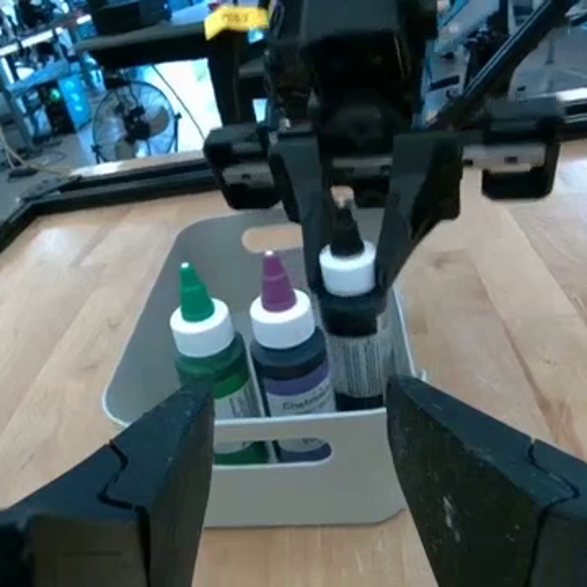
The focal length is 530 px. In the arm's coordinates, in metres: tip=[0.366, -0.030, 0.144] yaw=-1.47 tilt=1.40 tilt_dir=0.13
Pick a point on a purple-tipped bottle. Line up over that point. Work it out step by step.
Purple-tipped bottle: pixel (279, 353)
Going straight down, the gripper lands: below the picture
Error right in the picture ≈ -0.007 m
Error up in the picture ≈ 0.100 m
Picture right, in the arm's axes = (cos(yaw), sin(yaw)) = (cos(-1.47), sin(-1.47)) = (0.101, -0.995)
Picture up, in the arm's axes = (-sin(yaw), cos(yaw)) = (0.995, 0.101)
Move = error right * picture right + error up * picture up = -0.007 * (0.101, -0.995) + 0.100 * (0.995, 0.101) = (0.099, 0.017) m
Goal = tip + move = (0.366, -0.030) + (0.099, 0.017) = (0.465, -0.013) m
Distance to move = sqrt(0.099^2 + 0.017^2) = 0.100 m
Already lined up (within 0.02 m)? 0.100 >= 0.02, so no
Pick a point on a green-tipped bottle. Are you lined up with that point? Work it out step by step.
Green-tipped bottle: pixel (201, 353)
Going straight down, the gripper lands: below the picture
Error right in the picture ≈ -0.040 m
Error up in the picture ≈ 0.098 m
Picture right, in the arm's axes = (cos(yaw), sin(yaw)) = (cos(-1.47), sin(-1.47)) = (0.101, -0.995)
Picture up, in the arm's axes = (-sin(yaw), cos(yaw)) = (0.995, 0.101)
Move = error right * picture right + error up * picture up = -0.040 * (0.101, -0.995) + 0.098 * (0.995, 0.101) = (0.093, 0.050) m
Goal = tip + move = (0.366, -0.030) + (0.093, 0.050) = (0.459, 0.020) m
Distance to move = sqrt(0.093^2 + 0.050^2) = 0.106 m
Lined up (within 0.02 m)? 0.106 >= 0.02, so no
